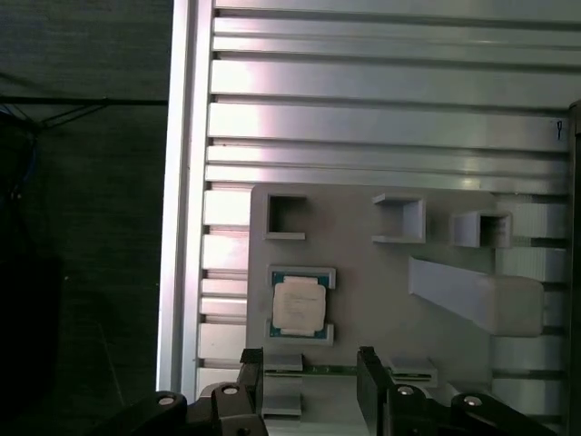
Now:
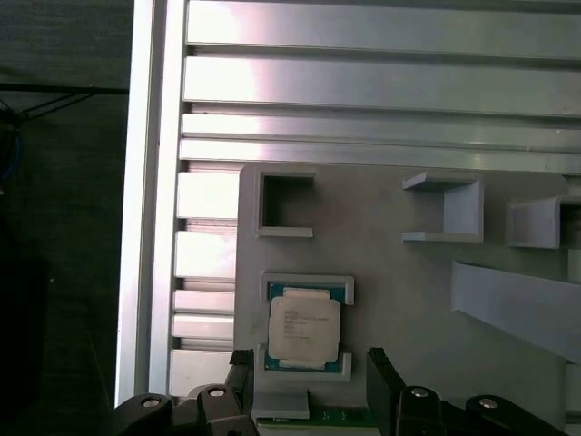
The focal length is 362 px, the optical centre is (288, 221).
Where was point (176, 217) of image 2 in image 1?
[203, 224]
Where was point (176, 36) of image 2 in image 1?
[203, 88]
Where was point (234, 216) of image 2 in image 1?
[246, 223]
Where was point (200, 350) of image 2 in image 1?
[221, 323]
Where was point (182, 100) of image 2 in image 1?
[207, 136]
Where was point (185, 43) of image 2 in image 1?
[209, 92]
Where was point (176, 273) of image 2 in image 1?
[203, 266]
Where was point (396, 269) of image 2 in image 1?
[367, 263]
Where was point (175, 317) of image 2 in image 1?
[202, 299]
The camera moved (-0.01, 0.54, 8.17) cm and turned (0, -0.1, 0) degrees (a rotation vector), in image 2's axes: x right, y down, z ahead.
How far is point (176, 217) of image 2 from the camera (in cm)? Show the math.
In image 1: (203, 224)
Lens distortion: small
With the camera's turn undone = (203, 224) rotated by (0, 0.1, 0) degrees = (204, 224)
Disparity in x = 204 − 176 = 28 px
Pixels from centre = 204 − 288 = -84 px
Depth = (focal length × move right − pixels from centre × move ahead) / disparity = (362 × (-0.01) − (-84) × 8.17) / 28 = (-3.62 − (-686.28)) / 28 = 682.66 / 28 = 24.4 cm
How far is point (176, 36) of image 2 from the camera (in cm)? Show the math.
In image 1: (203, 88)
Lens distortion: small
With the camera's turn undone = (203, 88) rotated by (0, 0.1, 0) degrees = (204, 88)
Disparity in y = 88 − 36 = 52 px
Pixels from centre = 88 − 221 = -133 px
Depth = (focal length × move down − pixels from centre × move ahead) / disparity = (362 × 0.54 − (-133) × 8.17) / 52 = (195.48 − (-1086.61)) / 52 = 1282.09 / 52 = 24.7 cm
